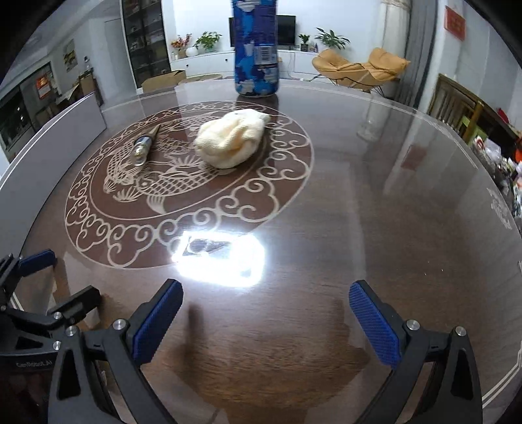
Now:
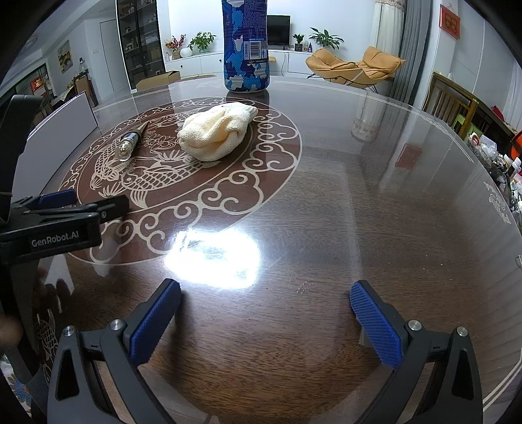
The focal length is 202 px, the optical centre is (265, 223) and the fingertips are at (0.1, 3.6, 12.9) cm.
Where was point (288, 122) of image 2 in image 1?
[299, 129]
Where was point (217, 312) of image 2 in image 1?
[237, 314]
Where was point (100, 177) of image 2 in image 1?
[113, 180]
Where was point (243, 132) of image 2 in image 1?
[258, 141]
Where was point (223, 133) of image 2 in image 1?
[239, 142]
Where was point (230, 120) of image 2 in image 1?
[245, 129]
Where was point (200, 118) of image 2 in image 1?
[216, 126]
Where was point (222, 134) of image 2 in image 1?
[237, 143]
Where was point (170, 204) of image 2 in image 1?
[188, 210]
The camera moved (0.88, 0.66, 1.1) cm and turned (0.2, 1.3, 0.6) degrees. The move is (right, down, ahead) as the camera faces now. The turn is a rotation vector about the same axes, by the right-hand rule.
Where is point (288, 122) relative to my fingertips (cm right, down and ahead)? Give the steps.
In image 1: (299, 129)
Lens distortion: small
Corrected for the turn = (299, 129) rotated by (-0.2, -1.3, -0.6) degrees = (293, 130)
Parallax in y = 130 − 122 = 8 px, too small to triangulate
Estimated depth ≈ 25.4 cm
Right of the camera ≈ 3.2 cm
Down from the camera ≈ -14.1 cm
From the fingertips = (right, down, depth) − fingertips = (3.2, -14.1, 25.4) − (0.1, 3.6, 12.9) = (3.1, -17.7, 12.5) cm
Between the fingers? no
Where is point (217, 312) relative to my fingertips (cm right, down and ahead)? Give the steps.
In image 1: (237, 314)
Lens distortion: too large to triangulate
Estimated depth ≈ 11.0 cm
Right of the camera ≈ -2.9 cm
Down from the camera ≈ 5.4 cm
From the fingertips = (right, down, depth) − fingertips = (-2.9, 5.4, 11.0) − (0.1, 3.6, 12.9) = (-3.0, 1.8, -1.9) cm
Between the fingers? maybe
